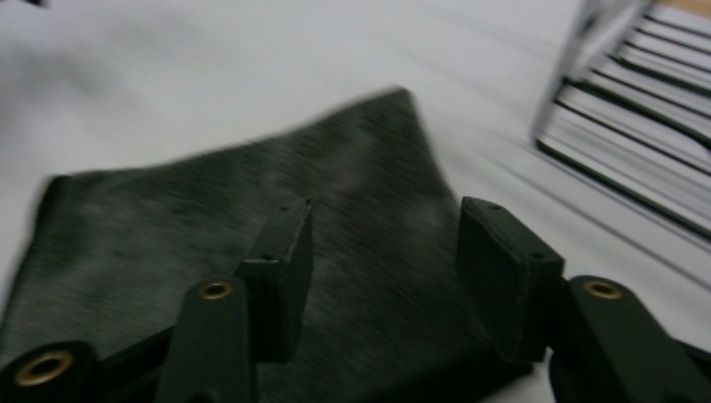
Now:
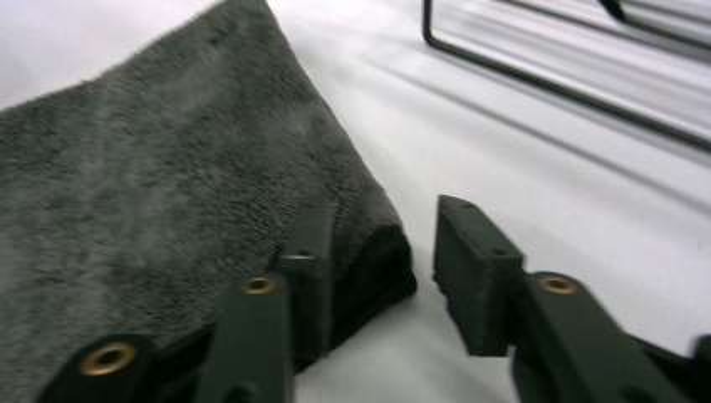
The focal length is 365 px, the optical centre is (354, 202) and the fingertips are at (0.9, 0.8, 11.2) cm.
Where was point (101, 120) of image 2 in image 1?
[269, 183]
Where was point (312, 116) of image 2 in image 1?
[445, 211]
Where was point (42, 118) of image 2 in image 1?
[220, 171]
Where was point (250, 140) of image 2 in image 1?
[396, 226]
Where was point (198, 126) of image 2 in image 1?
[352, 208]
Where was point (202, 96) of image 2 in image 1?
[355, 179]
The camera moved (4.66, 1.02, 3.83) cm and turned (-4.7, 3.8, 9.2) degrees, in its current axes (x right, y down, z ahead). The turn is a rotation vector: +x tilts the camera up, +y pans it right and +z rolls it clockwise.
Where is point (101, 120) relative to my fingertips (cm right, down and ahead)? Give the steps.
Same point in image 1: (269, 183)
Lens distortion: small
Corrected for the turn = (269, 183) rotated by (4.7, -3.8, -9.2) degrees = (238, 168)
Disparity in x = 238 - 101 = 137 px
Pixels from centre = 238 - 354 = -116 px
Depth = (focal length * move right - pixels from centre * move ahead) / disparity = (365 * 4.66 - (-116) * 3.83) / 137 = (1700.9 - (-444.28)) / 137 = 2145.18 / 137 = 15.7 cm
Right of the camera = (x - centre x) * depth / focal length = (101 - 354) * 15.7 / 365 = -10.9 cm
Down from the camera = (y - centre y) * depth / focal length = (120 - 202) * 15.7 / 365 = -3.5 cm
Offset = (right, down, depth) - fingertips = (-10.9, -3.5, 15.7) - (0.9, 0.8, 11.2) = (-11.8, -4.3, 4.5) cm
Between the fingers? no
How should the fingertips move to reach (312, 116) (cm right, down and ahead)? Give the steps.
Same point in image 1: (445, 211)
Lens distortion: small
Corrected for the turn = (445, 211) rotated by (4.7, -3.8, -9.2) degrees = (418, 169)
Disparity in x = 418 - 312 = 106 px
Pixels from centre = 418 - 354 = 64 px
Depth = (focal length * move right - pixels from centre * move ahead) / disparity = (365 * 4.66 - 64 * 3.83) / 106 = (1700.9 - 245.12) / 106 = 1455.78 / 106 = 13.7 cm
Right of the camera = (x - centre x) * depth / focal length = (312 - 354) * 13.7 / 365 = -1.6 cm
Down from the camera = (y - centre y) * depth / focal length = (116 - 202) * 13.7 / 365 = -3.2 cm
Offset = (right, down, depth) - fingertips = (-1.6, -3.2, 13.7) - (0.9, 0.8, 11.2) = (-2.5, -4.0, 2.5) cm
Between the fingers? no
